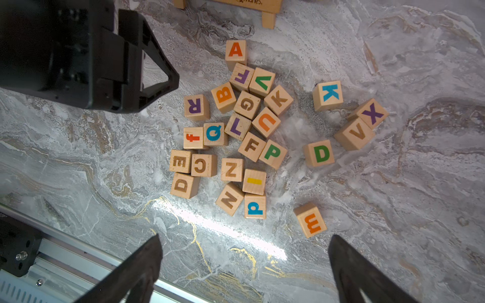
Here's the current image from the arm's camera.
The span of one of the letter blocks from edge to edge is 3.2 centimetres.
